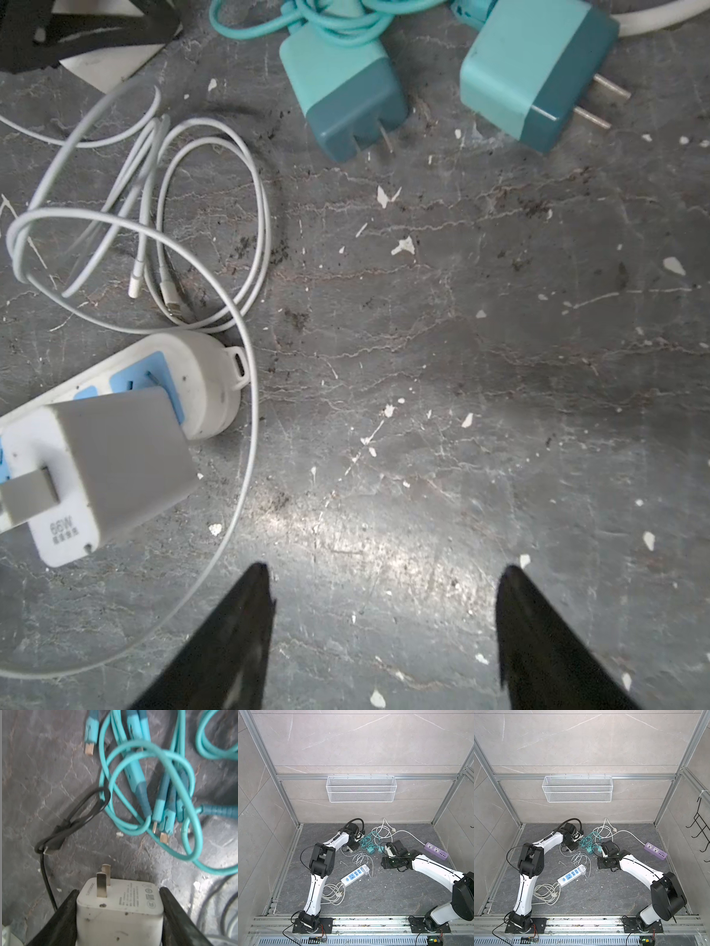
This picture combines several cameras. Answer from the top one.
**Question:** Need the left-right offset of the grey charger located at 105,467 wrt the fingertips. Measure in meters.
**Answer:** left: 0.099 m

**Question:** Would the grey charger located at 105,467 remain out ahead of the end effector after it moves 0.1 m forward?
**Answer:** no

